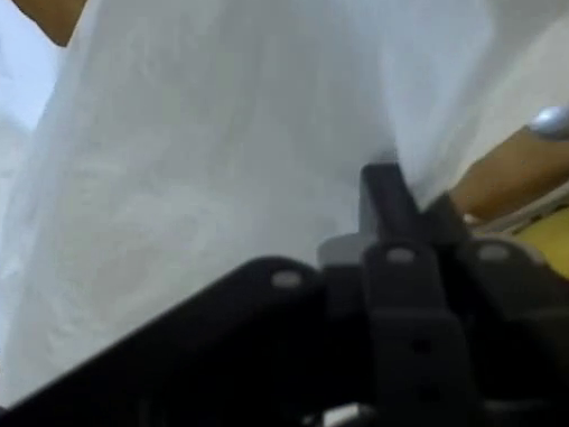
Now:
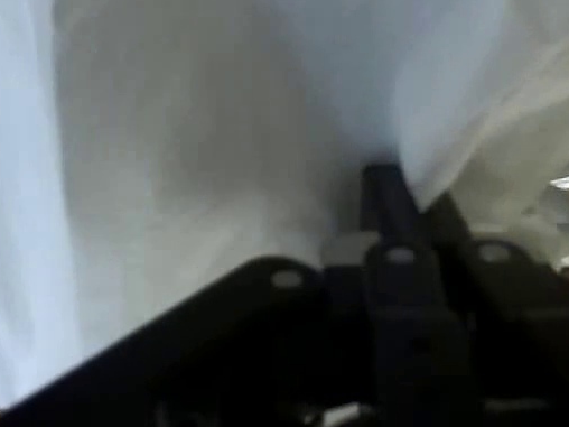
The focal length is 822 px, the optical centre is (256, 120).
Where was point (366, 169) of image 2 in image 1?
moved
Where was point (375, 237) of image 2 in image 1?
on the gripper
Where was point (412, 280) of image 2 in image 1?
on the gripper
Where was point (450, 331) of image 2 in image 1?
on the gripper
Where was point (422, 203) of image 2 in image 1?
on the gripper
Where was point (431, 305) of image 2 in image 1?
on the gripper
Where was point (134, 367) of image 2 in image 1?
on the gripper
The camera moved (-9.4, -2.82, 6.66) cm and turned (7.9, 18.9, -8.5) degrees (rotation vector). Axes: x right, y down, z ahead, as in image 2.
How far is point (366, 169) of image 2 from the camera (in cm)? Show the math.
Same point in image 1: it moved, so can't triangulate
Depth ≈ 16.6 cm
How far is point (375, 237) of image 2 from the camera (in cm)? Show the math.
Same point in image 1: it moves with the camera, so can't triangulate
Depth ≈ 14.0 cm
